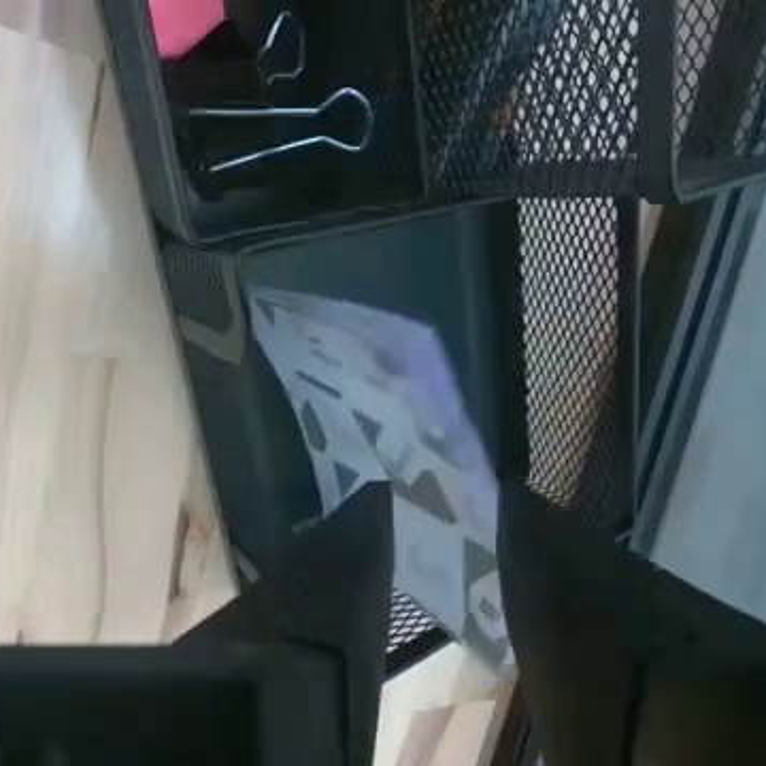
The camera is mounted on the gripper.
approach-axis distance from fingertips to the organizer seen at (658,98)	1.1 cm.
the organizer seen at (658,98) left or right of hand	Right.
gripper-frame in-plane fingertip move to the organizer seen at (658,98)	Right: 3.0 cm, up: 6.0 cm.
